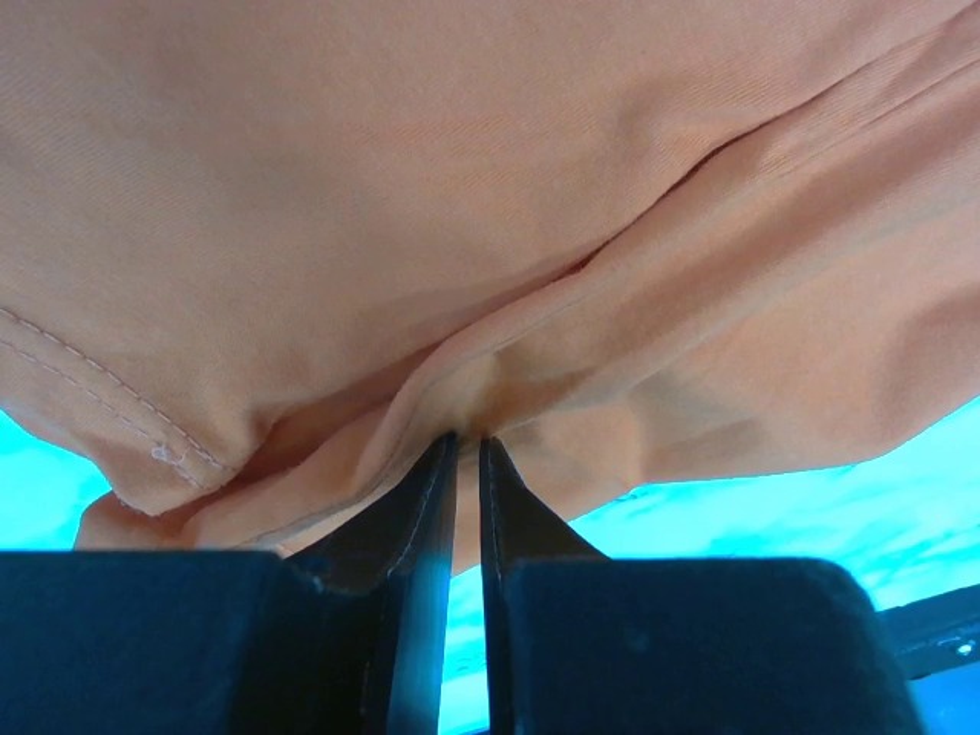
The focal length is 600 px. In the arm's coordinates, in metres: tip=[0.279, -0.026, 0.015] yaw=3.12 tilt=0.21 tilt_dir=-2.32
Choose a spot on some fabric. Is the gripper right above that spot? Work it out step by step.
Fabric: pixel (648, 241)
Going straight down, the gripper lands at: (468, 449)
Gap right in the image ≈ 0.036 m
Gap up in the image ≈ 0.057 m
Image right, in the arm's axes = (cos(yaw), sin(yaw)) = (cos(3.12), sin(3.12)) = (-1.000, 0.022)
Image up, in the arm's axes = (-sin(yaw), cos(yaw)) = (-0.022, -1.000)
Move = gap right · image right + gap up · image up = 0.036 · (-1.000, 0.022) + 0.057 · (-0.022, -1.000) = (-0.037, -0.056) m
Target = tip + move = (0.279, -0.026) + (-0.037, -0.056) = (0.242, -0.082) m
Distance to move = √((-0.037)² + (-0.056)²) = 0.067 m
Lined up (within 0.02 m)? 0.067 ≥ 0.02, so no
